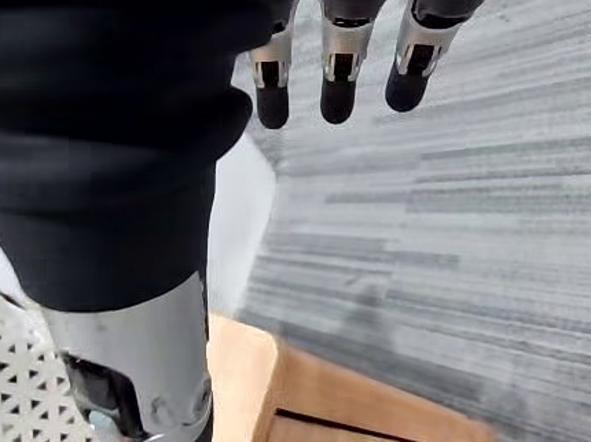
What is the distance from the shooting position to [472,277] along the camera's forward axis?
2.106ft

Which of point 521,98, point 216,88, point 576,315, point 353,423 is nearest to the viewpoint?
point 216,88

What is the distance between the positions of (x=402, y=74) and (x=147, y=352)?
143 millimetres

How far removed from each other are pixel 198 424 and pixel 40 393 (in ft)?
0.690

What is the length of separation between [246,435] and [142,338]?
0.720ft

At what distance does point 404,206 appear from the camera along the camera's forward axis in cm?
77.8

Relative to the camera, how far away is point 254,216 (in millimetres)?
1031

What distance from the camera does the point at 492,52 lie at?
0.812 metres

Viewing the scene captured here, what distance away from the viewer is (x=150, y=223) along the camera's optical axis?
0.057 metres

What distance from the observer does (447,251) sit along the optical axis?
0.686 metres

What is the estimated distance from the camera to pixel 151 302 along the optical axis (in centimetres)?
6.4

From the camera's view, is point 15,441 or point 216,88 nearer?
point 216,88

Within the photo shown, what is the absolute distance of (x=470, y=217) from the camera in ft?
2.254

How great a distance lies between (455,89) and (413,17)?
0.777m

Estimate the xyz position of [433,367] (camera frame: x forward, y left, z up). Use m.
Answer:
(0.619, -0.200, -0.212)

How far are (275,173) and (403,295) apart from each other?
53.2 cm

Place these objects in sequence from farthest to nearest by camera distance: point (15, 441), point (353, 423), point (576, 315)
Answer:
point (576, 315) → point (353, 423) → point (15, 441)

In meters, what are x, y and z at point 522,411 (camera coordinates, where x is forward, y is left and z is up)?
(0.531, -0.279, -0.234)

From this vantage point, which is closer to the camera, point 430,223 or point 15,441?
point 15,441

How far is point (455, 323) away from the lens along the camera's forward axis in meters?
0.627

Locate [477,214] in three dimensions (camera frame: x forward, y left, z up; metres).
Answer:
(0.679, -0.291, 0.010)

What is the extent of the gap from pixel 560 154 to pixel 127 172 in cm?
72.8

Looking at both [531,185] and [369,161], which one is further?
[369,161]
